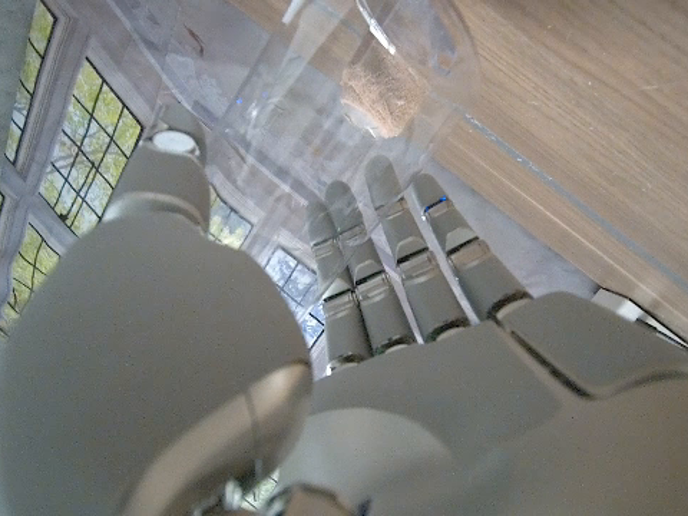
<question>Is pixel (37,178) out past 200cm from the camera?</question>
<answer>No.</answer>
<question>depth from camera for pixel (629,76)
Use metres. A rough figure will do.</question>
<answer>0.16m.</answer>
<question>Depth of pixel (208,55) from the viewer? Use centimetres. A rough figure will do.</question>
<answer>61cm.</answer>
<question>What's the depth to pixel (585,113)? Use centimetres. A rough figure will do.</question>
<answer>21cm.</answer>
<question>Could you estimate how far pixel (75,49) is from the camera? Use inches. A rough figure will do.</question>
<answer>26in.</answer>
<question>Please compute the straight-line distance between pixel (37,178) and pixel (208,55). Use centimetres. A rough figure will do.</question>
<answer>47cm.</answer>
